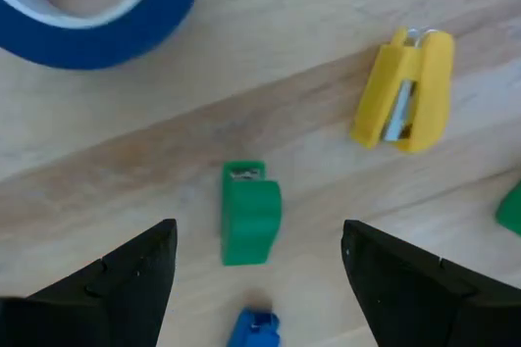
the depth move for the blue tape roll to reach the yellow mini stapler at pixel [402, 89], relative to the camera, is farther
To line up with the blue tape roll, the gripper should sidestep left.
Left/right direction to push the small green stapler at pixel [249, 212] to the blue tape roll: left.
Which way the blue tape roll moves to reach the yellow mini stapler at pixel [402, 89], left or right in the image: right.
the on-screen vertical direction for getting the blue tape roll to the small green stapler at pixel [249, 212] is down
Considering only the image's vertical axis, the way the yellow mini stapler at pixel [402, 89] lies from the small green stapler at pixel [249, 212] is up.
